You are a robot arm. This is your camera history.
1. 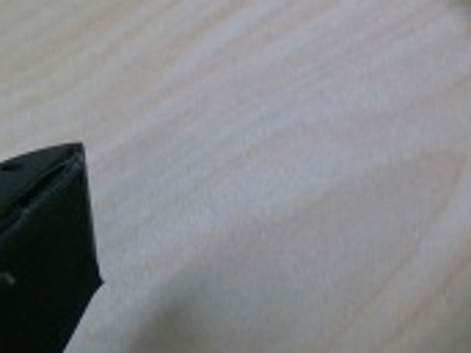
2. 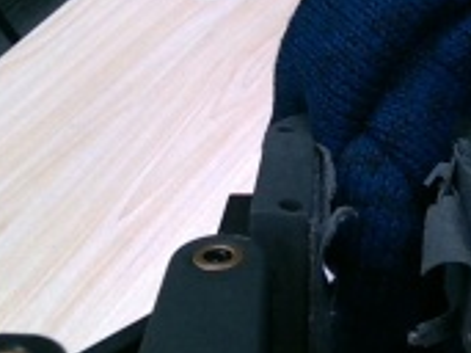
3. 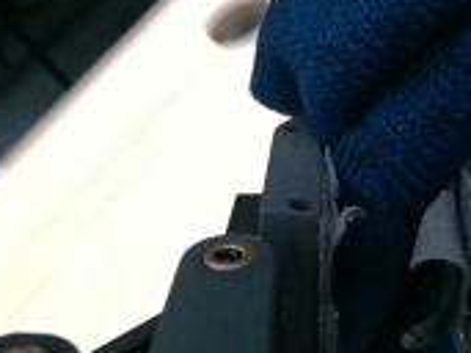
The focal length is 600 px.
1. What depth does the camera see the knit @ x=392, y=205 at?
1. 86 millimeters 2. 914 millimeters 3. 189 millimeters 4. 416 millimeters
1
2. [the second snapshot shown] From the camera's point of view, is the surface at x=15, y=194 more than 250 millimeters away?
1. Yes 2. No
1
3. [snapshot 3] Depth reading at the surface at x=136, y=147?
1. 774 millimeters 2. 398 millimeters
2
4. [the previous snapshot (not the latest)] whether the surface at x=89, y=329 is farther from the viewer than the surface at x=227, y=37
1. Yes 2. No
2
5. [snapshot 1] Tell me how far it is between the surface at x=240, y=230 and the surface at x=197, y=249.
10 millimeters
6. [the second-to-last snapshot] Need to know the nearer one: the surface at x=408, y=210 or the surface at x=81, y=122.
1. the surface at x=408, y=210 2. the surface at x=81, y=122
1
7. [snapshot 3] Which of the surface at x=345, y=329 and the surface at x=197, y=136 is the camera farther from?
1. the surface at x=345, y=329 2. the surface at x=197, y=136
2
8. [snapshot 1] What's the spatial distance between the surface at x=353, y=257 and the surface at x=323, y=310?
12 millimeters
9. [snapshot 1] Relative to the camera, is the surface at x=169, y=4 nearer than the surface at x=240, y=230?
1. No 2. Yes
1
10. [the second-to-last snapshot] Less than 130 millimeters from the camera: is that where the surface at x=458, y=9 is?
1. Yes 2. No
1
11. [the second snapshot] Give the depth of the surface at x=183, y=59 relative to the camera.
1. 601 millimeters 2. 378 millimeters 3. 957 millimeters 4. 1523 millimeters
2
